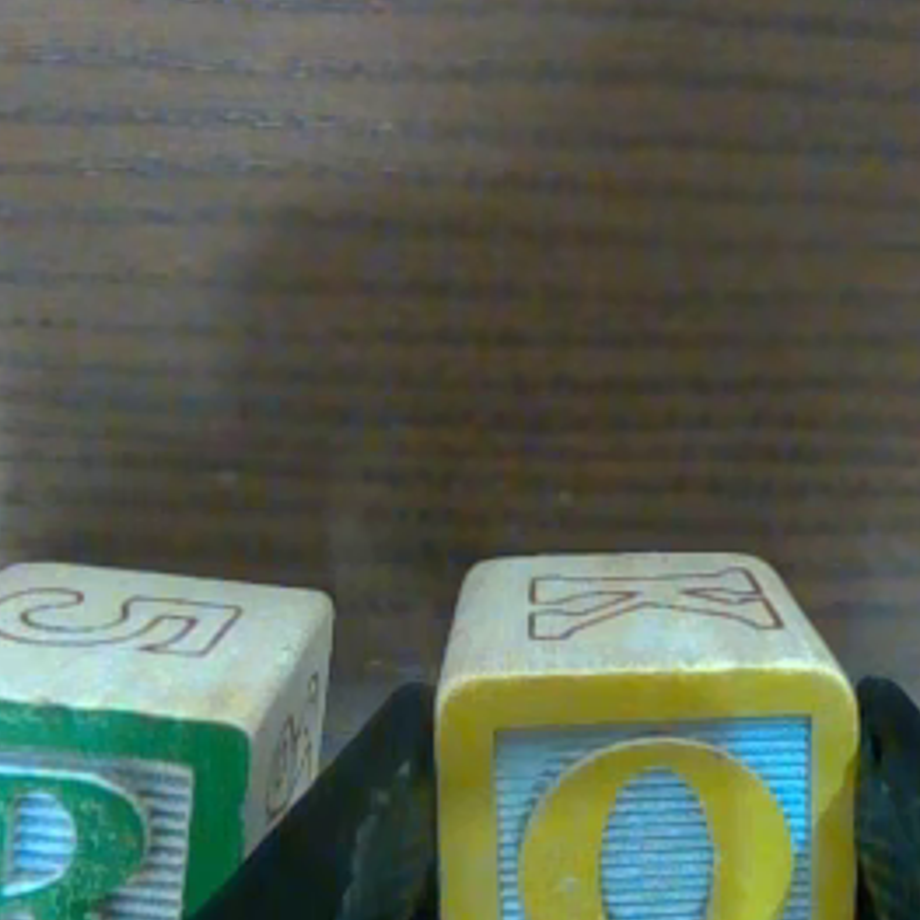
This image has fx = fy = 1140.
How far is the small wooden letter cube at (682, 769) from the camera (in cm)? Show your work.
True size ≈ 2.9 cm
Opposite edges: (439, 769), (855, 769)
Apparent size = 855 − 439 = 416 px
Depth = focal length × true size ÷ apparent size = 1140 × 2.9 ÷ 416 = 7.9 cm
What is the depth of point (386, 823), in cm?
7.7
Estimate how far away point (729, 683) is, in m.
0.08
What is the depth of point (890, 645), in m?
0.11
